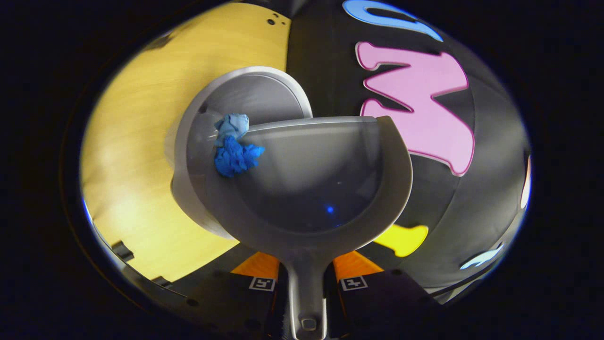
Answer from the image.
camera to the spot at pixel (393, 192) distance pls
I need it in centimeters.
The spot at pixel (393, 192) sits about 13.1 centimeters away.
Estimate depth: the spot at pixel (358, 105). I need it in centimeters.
Looks like 34.7 centimeters.
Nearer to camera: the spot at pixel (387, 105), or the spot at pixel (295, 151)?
The spot at pixel (295, 151), it seems.
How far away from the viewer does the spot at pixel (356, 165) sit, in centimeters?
The spot at pixel (356, 165) sits about 16.9 centimeters away.
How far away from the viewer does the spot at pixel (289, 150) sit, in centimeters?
I'd say 18.0 centimeters.
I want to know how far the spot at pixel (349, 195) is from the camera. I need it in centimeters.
Its depth is about 16.3 centimeters.
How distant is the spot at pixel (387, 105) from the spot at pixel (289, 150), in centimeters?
My estimate is 30.5 centimeters.
